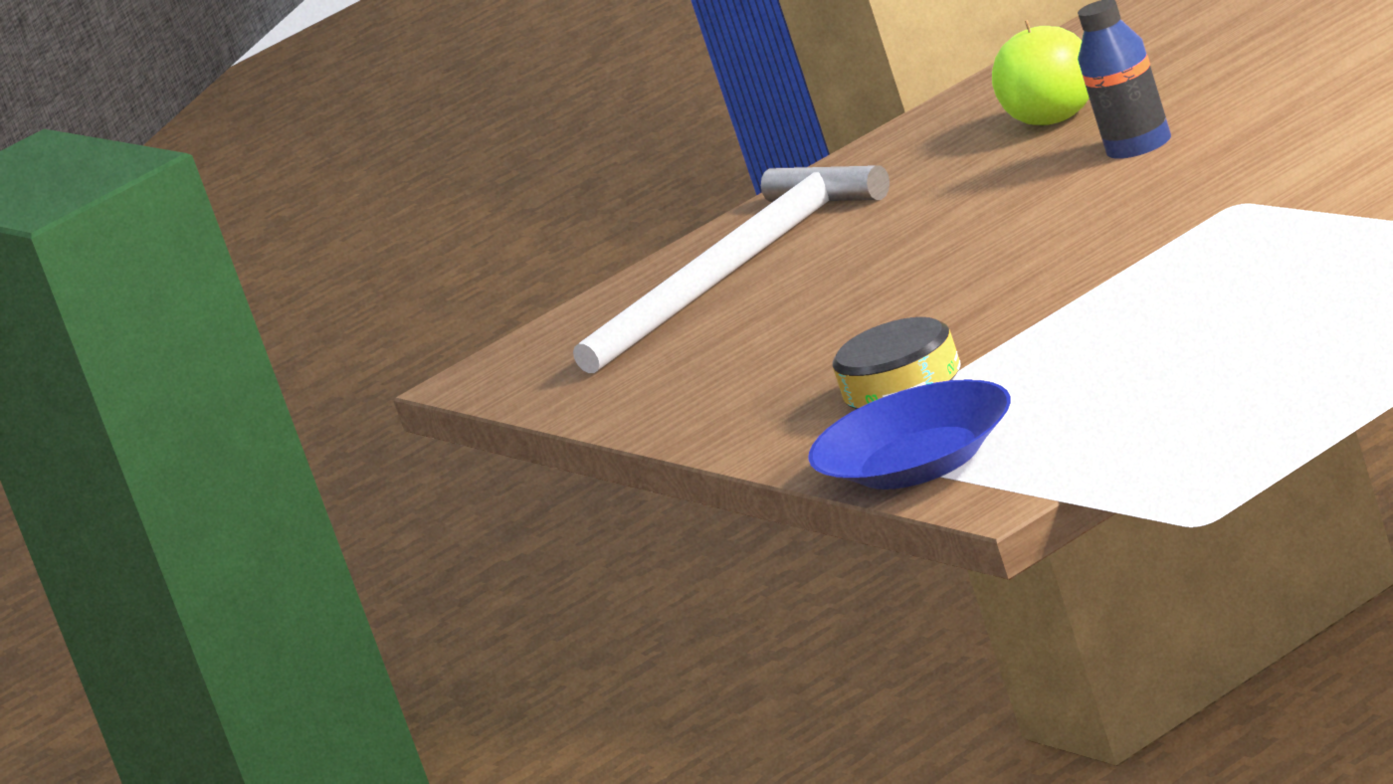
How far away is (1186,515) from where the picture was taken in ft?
10.426

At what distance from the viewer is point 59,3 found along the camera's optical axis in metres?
7.784

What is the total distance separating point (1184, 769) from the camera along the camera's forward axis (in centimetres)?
481.9

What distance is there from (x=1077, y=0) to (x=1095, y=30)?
937 mm

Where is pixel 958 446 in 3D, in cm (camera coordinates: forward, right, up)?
(339.1, 17.5, -3.6)

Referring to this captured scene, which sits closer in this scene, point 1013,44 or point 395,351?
point 1013,44

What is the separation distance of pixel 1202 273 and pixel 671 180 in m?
3.421

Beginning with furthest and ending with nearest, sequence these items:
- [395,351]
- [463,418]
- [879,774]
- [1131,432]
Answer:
[395,351] > [879,774] > [463,418] > [1131,432]

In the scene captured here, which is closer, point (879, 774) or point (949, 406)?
point (949, 406)

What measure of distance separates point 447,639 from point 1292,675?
1149mm

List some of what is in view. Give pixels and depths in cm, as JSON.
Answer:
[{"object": "bottle", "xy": [1119, 84], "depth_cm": 379.7}, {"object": "hammer", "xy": [733, 251], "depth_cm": 385.3}]

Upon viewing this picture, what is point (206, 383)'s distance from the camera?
5.060 meters

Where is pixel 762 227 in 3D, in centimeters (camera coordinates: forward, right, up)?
(387.8, 5.1, 12.6)

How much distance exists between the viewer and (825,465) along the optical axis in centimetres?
339.5

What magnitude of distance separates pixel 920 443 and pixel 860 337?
0.503ft

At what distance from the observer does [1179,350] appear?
11.265ft

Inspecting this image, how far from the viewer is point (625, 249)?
265.36 inches

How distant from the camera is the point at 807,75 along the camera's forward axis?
4732 mm
